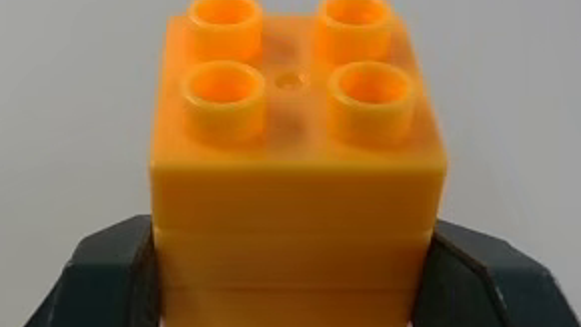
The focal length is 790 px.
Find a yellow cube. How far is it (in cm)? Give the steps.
Position in the image: (289, 181)
Edge pixels: (151, 186), (443, 186)
Size in the image = 443 - 151 = 292 px
Physical size ≈ 3.1 cm
Distance from the camera = focal length · physical size / size in the image = 790 · 3.1 / 292 = 8.4 cm
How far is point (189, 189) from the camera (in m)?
0.086
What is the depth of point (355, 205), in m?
0.085
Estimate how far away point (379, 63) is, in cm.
9.3
